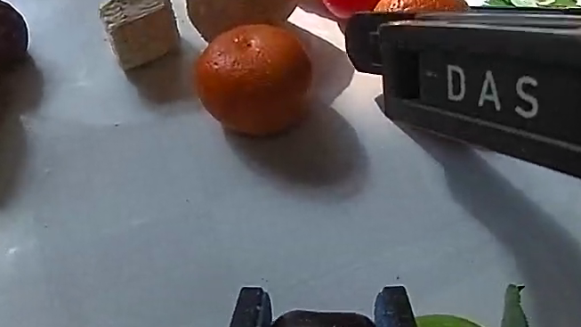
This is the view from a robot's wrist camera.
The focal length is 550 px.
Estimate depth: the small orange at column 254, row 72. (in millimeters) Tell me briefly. Its depth is about 145 mm.
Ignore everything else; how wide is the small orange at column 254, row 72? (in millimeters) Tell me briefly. I'd say 32 mm.
